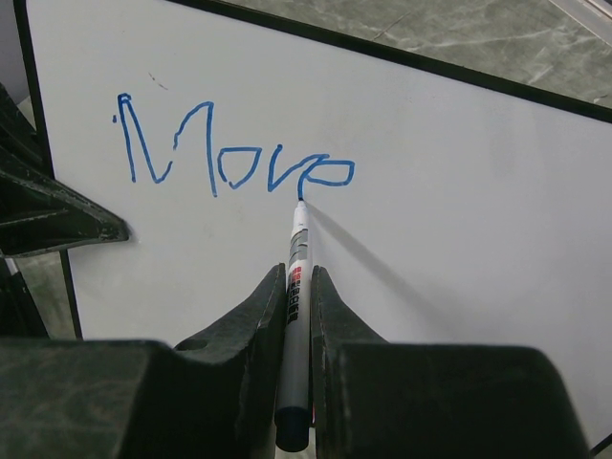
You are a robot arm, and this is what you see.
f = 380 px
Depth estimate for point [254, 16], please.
~6 inches
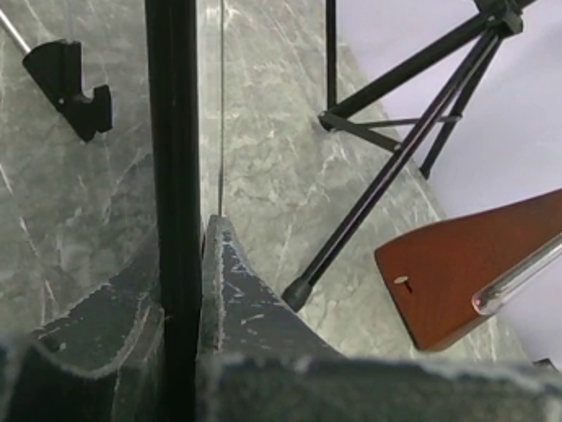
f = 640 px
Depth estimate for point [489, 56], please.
~22 inches
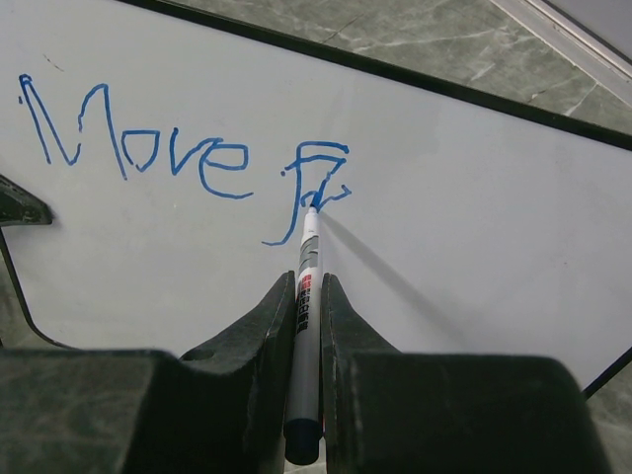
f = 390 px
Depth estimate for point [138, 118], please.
~8 inches
